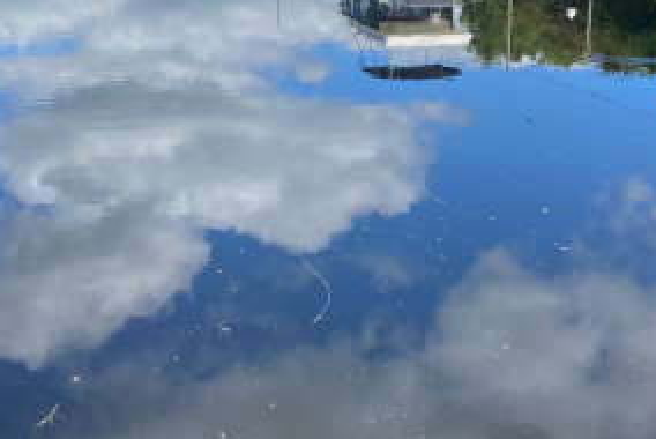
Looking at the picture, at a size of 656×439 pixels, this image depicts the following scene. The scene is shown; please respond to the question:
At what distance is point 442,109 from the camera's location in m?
19.3

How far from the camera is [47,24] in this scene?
1051 inches

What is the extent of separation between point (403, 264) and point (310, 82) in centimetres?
933

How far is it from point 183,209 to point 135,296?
2656 mm

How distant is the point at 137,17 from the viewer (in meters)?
28.0

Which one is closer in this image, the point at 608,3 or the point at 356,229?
the point at 356,229

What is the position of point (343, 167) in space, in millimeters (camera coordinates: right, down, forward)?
(216, -768, 15725)

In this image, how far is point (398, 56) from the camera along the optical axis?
78.5 ft

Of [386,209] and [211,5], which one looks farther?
[211,5]

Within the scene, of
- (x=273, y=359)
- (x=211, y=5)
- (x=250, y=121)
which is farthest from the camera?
(x=211, y=5)

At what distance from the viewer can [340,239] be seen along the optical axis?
13.1m

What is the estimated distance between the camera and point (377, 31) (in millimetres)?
26927

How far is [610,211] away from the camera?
14.4 metres

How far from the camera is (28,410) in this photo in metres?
9.23

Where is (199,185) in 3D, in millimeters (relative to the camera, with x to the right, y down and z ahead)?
(-1775, -465, 14735)

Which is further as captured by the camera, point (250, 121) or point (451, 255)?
point (250, 121)

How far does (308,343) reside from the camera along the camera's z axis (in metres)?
10.5

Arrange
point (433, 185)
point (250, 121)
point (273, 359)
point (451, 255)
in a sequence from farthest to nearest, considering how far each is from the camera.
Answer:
point (250, 121)
point (433, 185)
point (451, 255)
point (273, 359)

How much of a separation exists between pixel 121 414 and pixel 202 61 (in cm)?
1440

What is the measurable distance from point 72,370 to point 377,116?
977 cm

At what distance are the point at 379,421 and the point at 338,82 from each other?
12756mm

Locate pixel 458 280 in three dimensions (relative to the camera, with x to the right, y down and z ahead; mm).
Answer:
(1433, 664, 12015)

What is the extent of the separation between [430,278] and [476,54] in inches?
521
